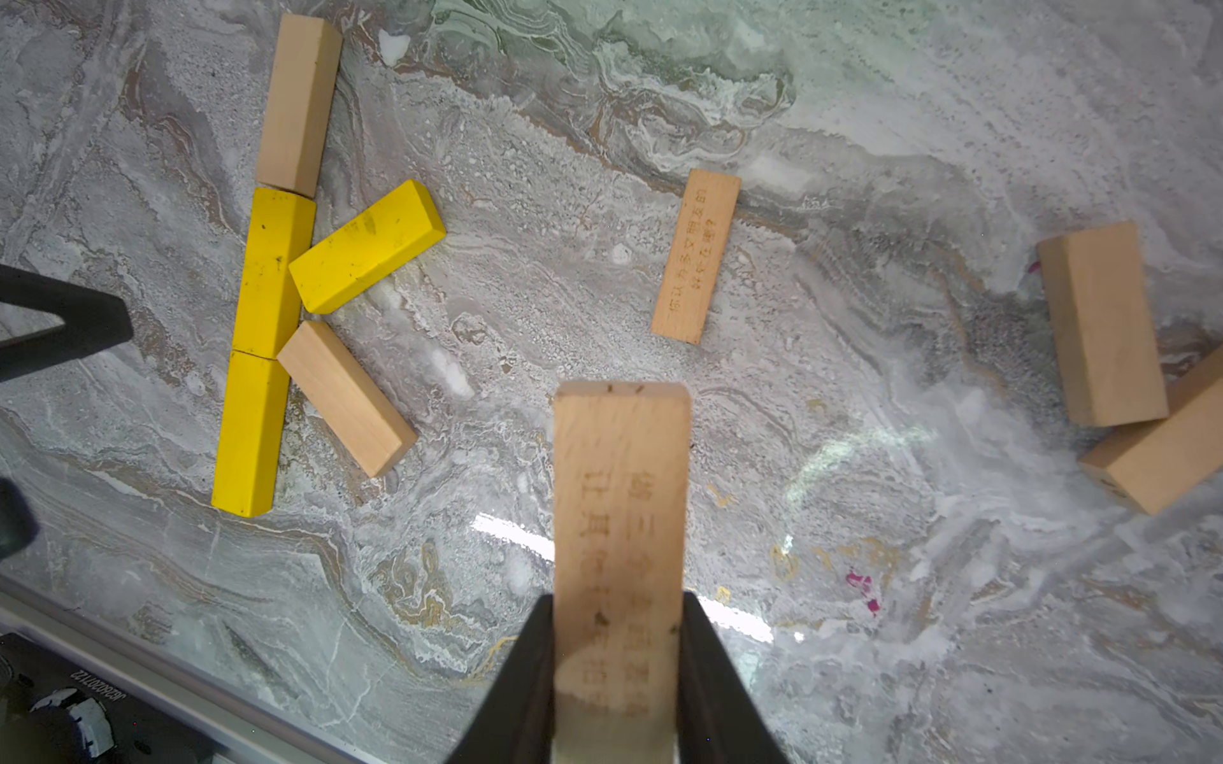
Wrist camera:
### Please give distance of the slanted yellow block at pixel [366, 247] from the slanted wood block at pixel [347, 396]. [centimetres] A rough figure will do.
Around 8 cm

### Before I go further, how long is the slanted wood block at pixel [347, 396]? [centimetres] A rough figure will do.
Around 9 cm

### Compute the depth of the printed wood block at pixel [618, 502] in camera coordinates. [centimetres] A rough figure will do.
Around 8 cm

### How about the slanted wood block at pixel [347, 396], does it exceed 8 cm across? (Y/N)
N

